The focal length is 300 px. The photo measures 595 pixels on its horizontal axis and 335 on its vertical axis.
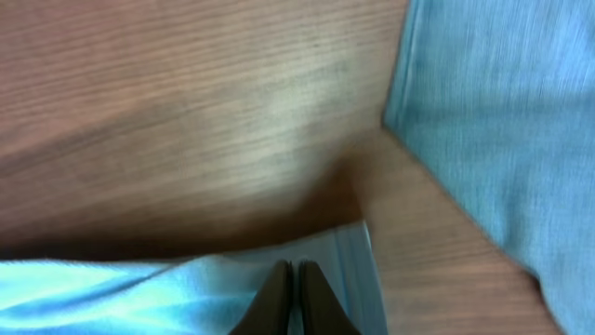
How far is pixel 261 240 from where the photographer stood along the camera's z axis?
17.2 centimetres

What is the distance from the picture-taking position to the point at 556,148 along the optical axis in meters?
0.13

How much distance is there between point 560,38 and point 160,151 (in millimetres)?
209

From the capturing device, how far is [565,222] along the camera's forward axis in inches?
5.39

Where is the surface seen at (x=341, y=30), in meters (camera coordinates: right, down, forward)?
(0.024, -0.070, 0.154)

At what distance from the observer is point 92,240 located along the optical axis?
18.2 cm

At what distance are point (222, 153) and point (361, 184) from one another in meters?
0.08

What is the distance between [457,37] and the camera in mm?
147

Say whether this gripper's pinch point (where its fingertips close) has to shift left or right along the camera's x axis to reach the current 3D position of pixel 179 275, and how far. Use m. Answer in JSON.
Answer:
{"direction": "left", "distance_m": 0.059}

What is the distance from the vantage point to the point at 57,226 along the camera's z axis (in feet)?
0.60

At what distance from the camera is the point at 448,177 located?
0.15 meters

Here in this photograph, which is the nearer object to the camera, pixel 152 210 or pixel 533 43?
pixel 533 43

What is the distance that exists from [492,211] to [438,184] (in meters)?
0.03

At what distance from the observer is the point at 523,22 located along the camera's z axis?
5.58 inches

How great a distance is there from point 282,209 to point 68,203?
0.427 feet

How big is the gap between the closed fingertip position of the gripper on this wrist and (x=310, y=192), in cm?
7.5

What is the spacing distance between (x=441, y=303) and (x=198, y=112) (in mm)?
172

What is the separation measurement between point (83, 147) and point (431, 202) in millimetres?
200

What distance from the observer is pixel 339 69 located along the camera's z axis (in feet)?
0.51

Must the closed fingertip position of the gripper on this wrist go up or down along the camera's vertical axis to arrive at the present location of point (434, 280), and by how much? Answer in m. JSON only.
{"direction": "down", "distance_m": 0.029}

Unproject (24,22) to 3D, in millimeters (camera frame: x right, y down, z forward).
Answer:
(-152, -81, 169)

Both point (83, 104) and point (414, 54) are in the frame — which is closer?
point (414, 54)

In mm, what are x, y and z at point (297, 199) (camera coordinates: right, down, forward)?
(1, 19, 167)

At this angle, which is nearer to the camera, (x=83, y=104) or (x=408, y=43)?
(x=408, y=43)

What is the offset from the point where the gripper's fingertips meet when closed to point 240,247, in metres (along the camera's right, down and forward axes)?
(-0.031, 0.012, 0.079)
